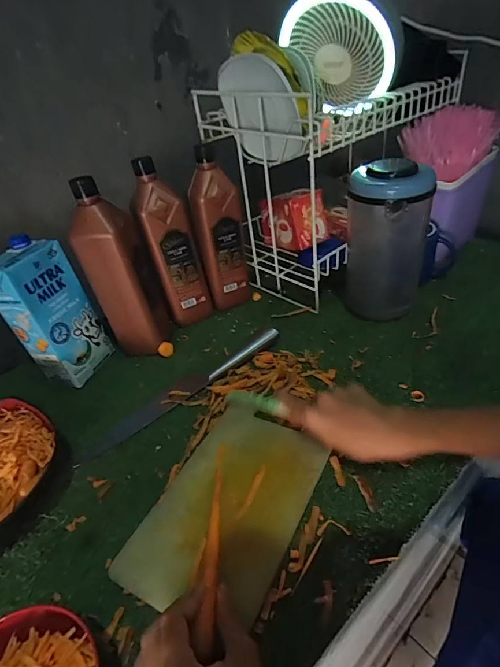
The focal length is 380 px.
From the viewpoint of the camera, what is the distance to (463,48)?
65.3cm

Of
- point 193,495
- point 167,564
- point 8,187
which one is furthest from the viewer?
point 8,187

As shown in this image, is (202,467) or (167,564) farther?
(202,467)

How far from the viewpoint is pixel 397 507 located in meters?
0.361

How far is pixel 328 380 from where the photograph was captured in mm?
521

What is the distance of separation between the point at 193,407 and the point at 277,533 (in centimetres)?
21.3

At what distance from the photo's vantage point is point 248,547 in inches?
13.58

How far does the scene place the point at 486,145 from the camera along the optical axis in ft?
2.045

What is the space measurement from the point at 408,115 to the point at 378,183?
24.6cm

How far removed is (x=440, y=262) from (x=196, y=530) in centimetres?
64.8

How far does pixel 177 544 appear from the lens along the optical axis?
1.208ft

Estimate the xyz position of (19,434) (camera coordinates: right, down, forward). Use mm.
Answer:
(-267, 119, 456)

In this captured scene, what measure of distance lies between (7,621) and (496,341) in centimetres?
64.2

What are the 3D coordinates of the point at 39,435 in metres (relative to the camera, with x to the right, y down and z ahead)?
(-0.245, 0.121, 0.458)

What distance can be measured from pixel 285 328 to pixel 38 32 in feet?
3.818

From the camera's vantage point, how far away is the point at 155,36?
4.083ft

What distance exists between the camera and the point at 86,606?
348 mm

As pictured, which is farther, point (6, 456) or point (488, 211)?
point (488, 211)

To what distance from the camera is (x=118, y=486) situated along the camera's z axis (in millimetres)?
441

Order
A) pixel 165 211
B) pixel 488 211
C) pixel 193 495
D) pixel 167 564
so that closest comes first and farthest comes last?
pixel 167 564, pixel 193 495, pixel 165 211, pixel 488 211

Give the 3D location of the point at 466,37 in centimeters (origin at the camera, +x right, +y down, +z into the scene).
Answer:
(35.8, -48.7, 61.9)

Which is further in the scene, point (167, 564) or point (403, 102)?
point (403, 102)

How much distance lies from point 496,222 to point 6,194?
1.303 m
